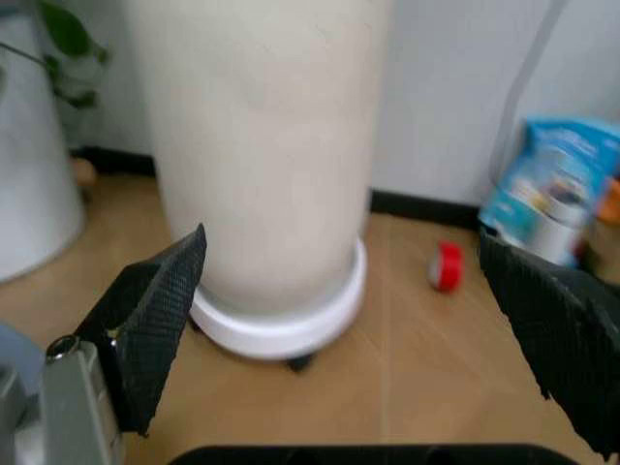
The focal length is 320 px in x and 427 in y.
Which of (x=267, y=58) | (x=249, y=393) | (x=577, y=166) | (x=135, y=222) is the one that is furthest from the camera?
(x=135, y=222)

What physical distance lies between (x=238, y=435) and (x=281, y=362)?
135mm

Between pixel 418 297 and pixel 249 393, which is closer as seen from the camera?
pixel 249 393

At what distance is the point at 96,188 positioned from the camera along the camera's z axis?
1065mm

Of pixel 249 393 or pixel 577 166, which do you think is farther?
pixel 577 166

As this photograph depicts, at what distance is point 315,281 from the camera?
53.3cm

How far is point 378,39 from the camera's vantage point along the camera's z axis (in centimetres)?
42.3

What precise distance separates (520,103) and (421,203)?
0.32 meters

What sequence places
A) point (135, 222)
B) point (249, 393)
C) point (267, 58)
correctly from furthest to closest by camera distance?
point (135, 222) > point (249, 393) > point (267, 58)

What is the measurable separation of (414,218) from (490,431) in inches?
21.24

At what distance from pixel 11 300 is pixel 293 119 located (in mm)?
776

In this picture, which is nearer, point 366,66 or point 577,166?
point 366,66

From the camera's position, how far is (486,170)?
0.90 meters

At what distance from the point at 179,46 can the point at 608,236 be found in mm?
857

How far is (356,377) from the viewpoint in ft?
2.01

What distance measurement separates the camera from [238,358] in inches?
24.87

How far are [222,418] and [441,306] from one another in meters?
0.52

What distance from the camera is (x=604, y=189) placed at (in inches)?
27.34

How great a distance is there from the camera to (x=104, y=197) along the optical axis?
1030 mm

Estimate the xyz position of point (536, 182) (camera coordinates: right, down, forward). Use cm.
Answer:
(55.3, -8.9, 75.2)

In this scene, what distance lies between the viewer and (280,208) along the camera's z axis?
445 millimetres

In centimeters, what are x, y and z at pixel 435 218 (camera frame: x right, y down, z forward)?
(40.0, -3.1, 98.2)

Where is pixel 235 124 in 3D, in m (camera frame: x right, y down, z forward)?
(-0.091, -0.101, 0.391)
